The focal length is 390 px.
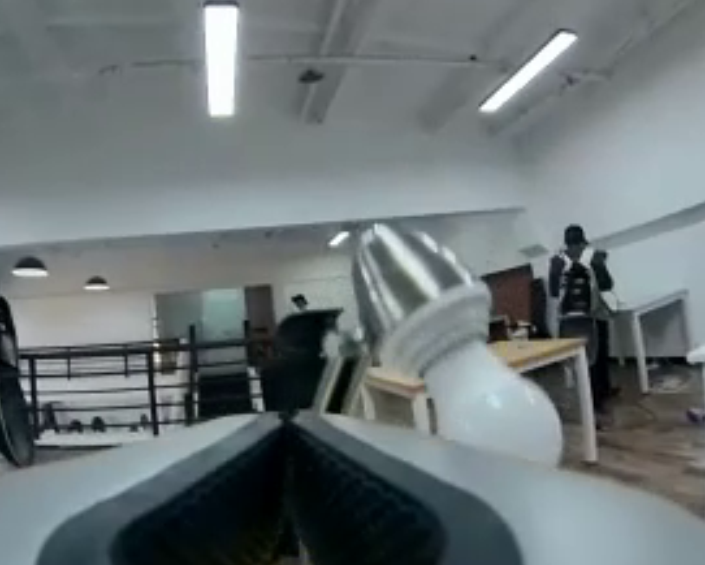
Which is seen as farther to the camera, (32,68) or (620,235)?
(620,235)

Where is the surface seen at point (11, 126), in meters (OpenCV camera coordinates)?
(-3.822, -1.674, 3.183)

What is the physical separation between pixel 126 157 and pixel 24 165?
1206 mm

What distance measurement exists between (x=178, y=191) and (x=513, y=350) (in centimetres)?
343.1

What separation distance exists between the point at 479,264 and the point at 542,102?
8.903 ft

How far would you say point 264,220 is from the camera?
4069mm

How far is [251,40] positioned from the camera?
305.0cm

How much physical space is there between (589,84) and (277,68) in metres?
3.431

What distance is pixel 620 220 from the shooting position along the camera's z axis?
3901 millimetres

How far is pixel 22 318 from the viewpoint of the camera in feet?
16.283

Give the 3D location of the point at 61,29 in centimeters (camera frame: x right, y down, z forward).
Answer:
(-251.5, -217.6, 240.1)

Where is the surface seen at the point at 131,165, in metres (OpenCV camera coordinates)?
(-2.356, -1.221, 3.643)

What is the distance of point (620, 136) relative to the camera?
3649 millimetres

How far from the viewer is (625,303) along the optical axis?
4027mm

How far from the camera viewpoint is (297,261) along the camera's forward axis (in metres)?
6.333

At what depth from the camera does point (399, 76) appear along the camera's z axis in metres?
3.821

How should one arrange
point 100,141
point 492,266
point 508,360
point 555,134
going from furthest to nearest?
point 492,266 → point 555,134 → point 100,141 → point 508,360

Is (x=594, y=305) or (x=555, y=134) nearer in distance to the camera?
(x=594, y=305)

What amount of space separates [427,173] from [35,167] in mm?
4600

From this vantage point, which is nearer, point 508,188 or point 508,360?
point 508,360

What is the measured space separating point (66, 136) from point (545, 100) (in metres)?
5.479

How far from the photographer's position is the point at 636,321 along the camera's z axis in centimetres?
316.2

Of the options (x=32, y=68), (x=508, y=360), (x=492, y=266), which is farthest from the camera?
(x=492, y=266)
